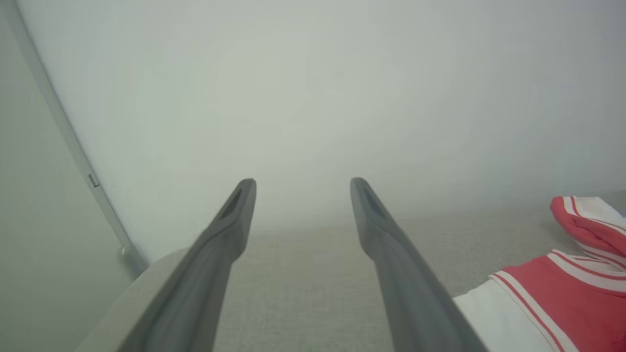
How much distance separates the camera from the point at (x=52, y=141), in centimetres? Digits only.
51.5
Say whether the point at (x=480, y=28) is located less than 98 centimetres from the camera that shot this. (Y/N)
Y
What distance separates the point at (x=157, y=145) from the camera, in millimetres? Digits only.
580
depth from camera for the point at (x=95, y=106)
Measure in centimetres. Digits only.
54.5
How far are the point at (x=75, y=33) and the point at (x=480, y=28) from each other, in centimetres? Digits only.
85.4
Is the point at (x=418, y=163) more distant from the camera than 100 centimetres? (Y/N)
N
